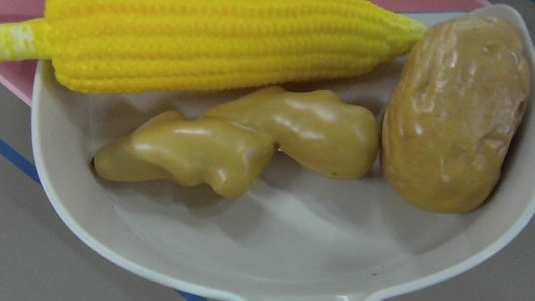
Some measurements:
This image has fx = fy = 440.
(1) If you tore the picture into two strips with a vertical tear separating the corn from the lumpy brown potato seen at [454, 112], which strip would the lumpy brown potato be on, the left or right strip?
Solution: right
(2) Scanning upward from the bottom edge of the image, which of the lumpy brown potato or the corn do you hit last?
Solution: the corn
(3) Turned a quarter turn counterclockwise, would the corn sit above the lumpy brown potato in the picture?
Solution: no
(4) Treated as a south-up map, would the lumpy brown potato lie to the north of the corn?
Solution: yes
